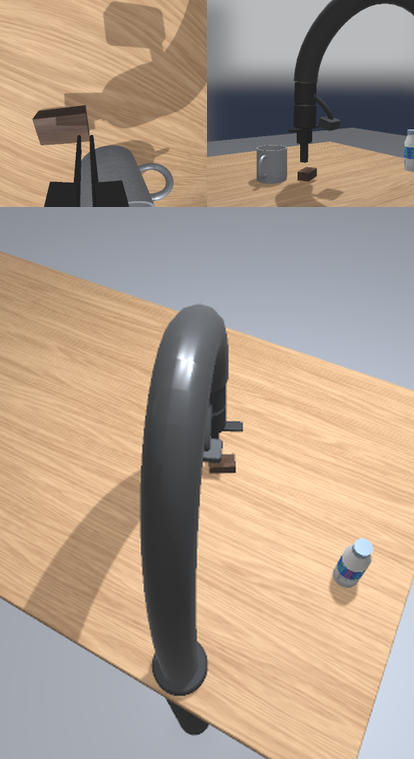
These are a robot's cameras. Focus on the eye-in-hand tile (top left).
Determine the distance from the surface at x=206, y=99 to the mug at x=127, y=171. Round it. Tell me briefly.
Looks like 0.16 metres.
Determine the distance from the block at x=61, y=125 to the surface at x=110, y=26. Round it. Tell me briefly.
Looks like 0.11 metres.
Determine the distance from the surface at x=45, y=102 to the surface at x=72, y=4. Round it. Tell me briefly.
Looks like 0.11 metres.
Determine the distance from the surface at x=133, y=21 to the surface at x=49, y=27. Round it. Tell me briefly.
Looks like 0.09 metres.
